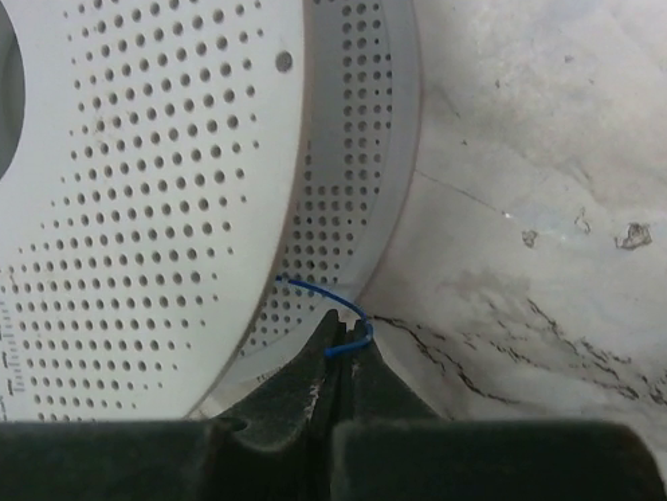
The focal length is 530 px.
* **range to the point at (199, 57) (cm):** 10
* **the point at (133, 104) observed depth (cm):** 11
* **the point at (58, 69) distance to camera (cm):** 11
